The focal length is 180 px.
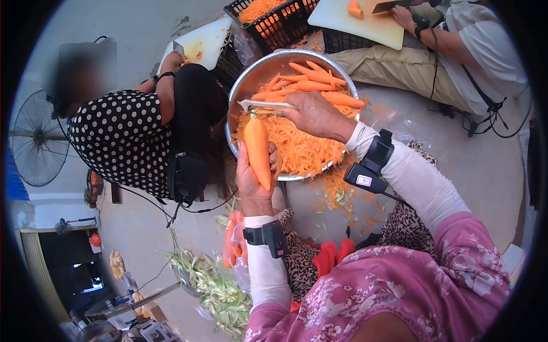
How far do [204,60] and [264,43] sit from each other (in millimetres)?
311

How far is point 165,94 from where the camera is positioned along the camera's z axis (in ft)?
1.466

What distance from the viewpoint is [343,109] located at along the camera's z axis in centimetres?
57.3

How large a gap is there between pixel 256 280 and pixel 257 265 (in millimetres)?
36

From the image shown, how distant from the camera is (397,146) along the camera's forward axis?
0.704 feet

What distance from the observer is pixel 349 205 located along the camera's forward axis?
27.04 inches

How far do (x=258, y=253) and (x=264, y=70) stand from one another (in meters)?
0.780

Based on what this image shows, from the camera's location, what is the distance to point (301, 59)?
0.651 m

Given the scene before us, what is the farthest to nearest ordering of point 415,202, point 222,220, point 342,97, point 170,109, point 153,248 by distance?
point 153,248, point 222,220, point 342,97, point 170,109, point 415,202

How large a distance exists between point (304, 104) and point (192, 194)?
0.534m

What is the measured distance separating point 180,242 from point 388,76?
61.43 inches

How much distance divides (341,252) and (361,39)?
809 mm

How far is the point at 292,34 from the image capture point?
2.383 feet

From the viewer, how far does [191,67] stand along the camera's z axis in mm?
497

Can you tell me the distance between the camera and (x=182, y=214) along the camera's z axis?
39.48 inches

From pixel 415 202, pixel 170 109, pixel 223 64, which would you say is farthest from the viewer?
pixel 223 64

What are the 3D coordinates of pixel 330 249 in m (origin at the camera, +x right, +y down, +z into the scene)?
(0.167, 0.248, 0.463)

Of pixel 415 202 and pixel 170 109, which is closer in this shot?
pixel 415 202

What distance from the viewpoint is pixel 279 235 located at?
11.31 inches

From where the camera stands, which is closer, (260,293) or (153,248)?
(260,293)

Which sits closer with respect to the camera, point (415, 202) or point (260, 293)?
point (415, 202)

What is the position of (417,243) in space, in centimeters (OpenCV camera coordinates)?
(31.9, 17.2, 26.4)

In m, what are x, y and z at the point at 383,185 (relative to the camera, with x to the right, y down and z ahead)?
(0.171, 0.030, 0.238)
